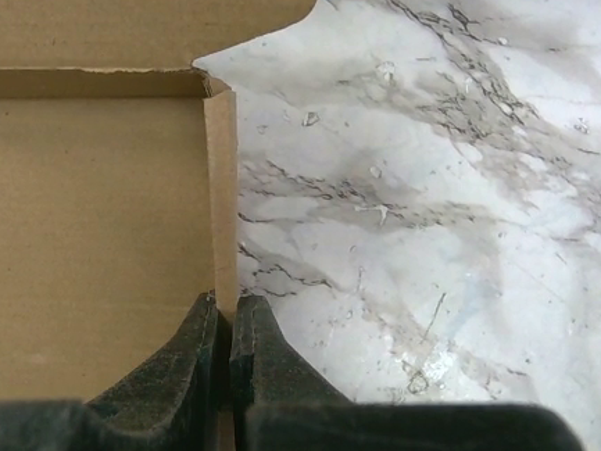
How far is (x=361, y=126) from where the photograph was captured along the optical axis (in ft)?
0.902

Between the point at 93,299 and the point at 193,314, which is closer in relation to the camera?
the point at 193,314

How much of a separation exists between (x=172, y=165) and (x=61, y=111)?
0.120 feet

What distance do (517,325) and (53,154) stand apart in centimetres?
21.1

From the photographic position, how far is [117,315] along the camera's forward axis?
0.164m

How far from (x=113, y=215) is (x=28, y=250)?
3.1cm

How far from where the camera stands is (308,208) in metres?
0.267

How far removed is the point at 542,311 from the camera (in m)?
0.259

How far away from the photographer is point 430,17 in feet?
0.936

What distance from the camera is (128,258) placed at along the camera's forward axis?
0.528 feet

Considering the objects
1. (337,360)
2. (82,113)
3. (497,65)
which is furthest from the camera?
(497,65)

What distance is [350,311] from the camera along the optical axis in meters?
0.259

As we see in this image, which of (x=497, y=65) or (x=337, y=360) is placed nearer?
(x=337, y=360)

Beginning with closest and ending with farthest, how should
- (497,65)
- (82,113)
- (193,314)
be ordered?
(193,314)
(82,113)
(497,65)

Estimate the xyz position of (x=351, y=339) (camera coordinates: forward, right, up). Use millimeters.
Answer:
(256, 24, -53)

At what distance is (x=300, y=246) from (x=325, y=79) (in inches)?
3.38

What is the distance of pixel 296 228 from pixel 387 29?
0.370ft

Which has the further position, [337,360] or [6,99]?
[337,360]

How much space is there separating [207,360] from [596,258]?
228 mm

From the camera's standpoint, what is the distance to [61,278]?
0.536 feet

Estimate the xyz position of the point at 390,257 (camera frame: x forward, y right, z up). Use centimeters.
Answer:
(26.3, 4.2, -1.5)

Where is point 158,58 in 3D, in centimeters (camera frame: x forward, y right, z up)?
(12.3, -3.2, 3.8)

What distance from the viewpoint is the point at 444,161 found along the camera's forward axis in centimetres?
27.2
